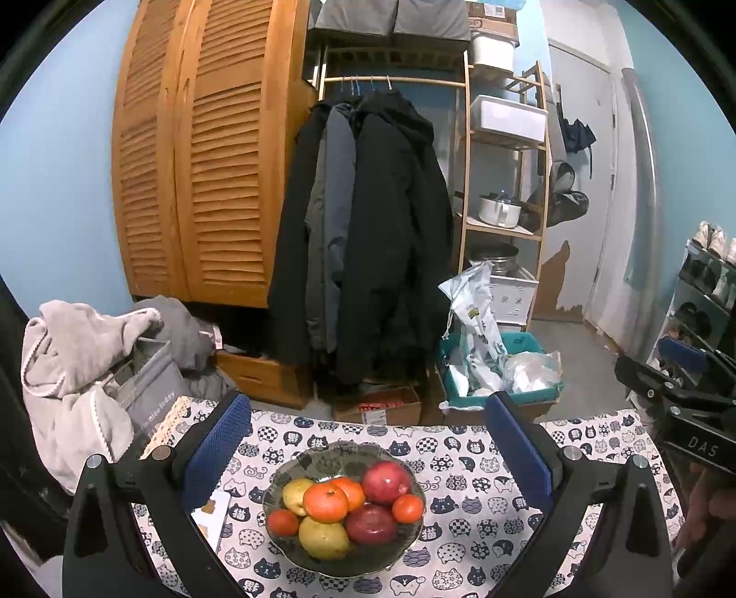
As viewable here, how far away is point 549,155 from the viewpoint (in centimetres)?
67.9

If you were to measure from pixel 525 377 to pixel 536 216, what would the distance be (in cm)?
55.8

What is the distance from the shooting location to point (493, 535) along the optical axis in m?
0.308

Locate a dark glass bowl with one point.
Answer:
(405,547)

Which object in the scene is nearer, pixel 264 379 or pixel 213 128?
pixel 213 128

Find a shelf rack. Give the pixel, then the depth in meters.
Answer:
(502, 229), 0.802 meters

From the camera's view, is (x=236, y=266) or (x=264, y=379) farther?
(x=264, y=379)

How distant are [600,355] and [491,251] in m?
1.213

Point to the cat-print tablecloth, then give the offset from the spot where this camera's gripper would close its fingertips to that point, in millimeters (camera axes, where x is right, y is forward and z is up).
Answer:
(464, 460), offset (182, 316, -241)

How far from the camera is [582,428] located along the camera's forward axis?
46.2 cm

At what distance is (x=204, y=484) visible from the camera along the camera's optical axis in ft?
0.221

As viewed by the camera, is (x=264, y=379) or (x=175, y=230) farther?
(x=264, y=379)

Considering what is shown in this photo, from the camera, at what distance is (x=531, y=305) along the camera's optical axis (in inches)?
33.59

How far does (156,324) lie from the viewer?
637 mm

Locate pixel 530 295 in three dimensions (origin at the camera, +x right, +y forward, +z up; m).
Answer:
(0.551, 0.833, 0.051)

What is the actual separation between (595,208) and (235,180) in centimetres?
203.0

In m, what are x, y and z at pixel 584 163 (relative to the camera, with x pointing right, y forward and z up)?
(1.390, 1.209, 0.937)

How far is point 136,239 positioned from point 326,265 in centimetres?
78.2

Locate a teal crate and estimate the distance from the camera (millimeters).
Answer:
(501, 382), 694 millimeters

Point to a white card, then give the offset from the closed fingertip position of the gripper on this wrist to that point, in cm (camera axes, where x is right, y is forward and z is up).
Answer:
[212, 508], offset (-25.5, 20.2, -29.5)

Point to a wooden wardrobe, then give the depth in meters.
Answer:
(202,175), 0.653 meters

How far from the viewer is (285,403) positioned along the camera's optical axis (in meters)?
0.994

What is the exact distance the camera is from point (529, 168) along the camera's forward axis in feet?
2.982
